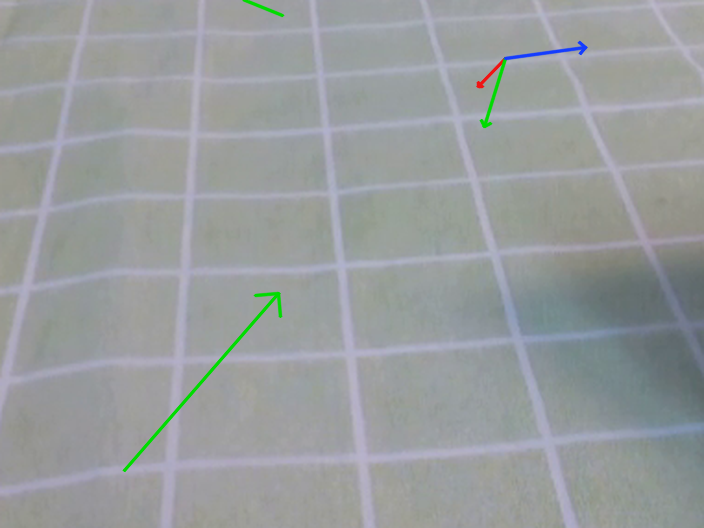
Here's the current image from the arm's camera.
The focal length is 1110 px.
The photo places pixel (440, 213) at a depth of 37.6 centimeters.
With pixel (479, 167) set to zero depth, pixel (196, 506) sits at -11.1 centimeters.
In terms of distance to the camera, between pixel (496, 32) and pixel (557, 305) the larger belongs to pixel (496, 32).
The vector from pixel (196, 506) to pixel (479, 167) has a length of 17.0 centimeters.
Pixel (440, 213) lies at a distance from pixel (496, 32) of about 13.0 centimeters.
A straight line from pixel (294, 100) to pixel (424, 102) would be 5.1 centimeters long.
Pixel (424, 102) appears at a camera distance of 43.2 centimeters.
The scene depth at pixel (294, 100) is 44.0 centimeters.
